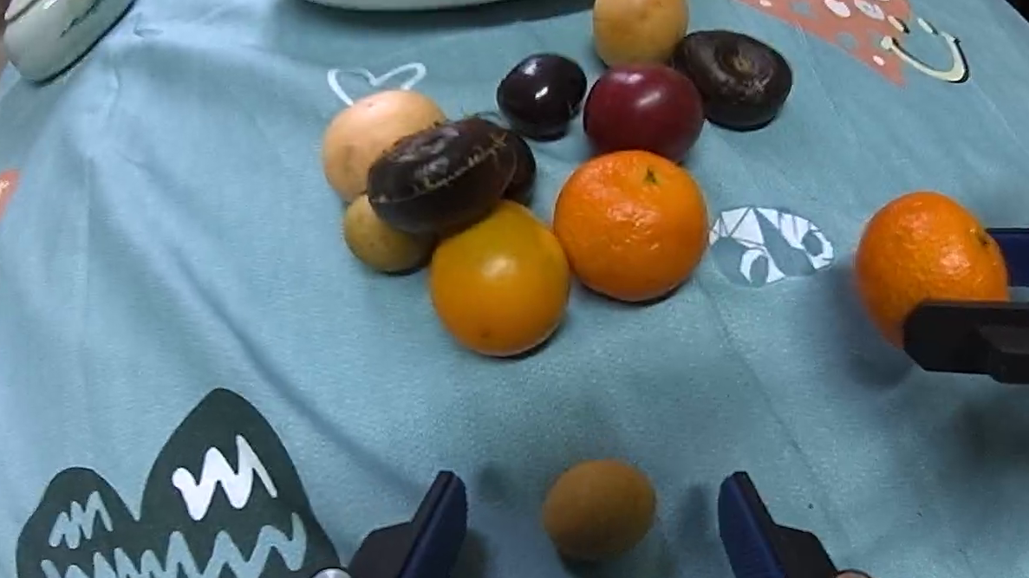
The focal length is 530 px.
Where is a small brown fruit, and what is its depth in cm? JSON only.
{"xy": [597, 509], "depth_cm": 11.8}
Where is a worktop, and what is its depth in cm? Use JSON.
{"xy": [808, 401], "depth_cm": 15.1}
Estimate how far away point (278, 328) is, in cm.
14.8
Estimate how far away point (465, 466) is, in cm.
13.7
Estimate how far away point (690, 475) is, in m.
0.140
